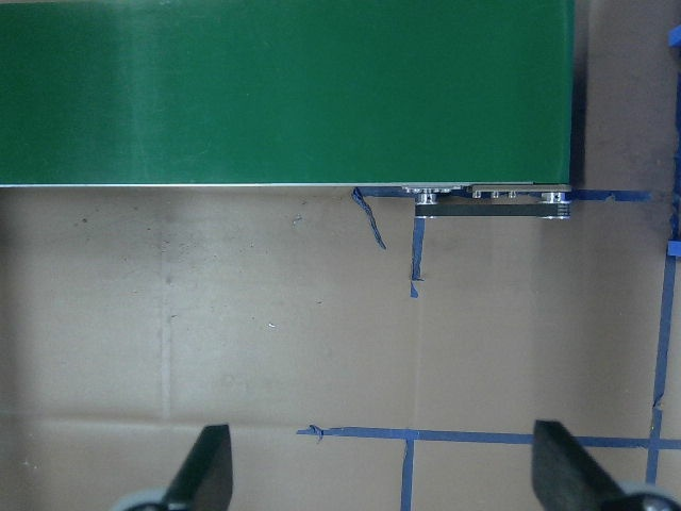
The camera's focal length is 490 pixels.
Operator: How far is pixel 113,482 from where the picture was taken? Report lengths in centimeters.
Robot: Looks like 51.1 centimeters.
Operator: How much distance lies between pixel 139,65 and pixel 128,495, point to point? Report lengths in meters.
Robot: Roughly 0.422 meters.
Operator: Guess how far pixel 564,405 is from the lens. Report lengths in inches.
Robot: Pixel 564,405 sits about 18.9 inches away.
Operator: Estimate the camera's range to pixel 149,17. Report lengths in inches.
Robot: Estimated at 15.8 inches.
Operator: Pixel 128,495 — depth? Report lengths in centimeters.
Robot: I'd estimate 51.1 centimeters.
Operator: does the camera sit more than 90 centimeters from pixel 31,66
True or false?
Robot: false
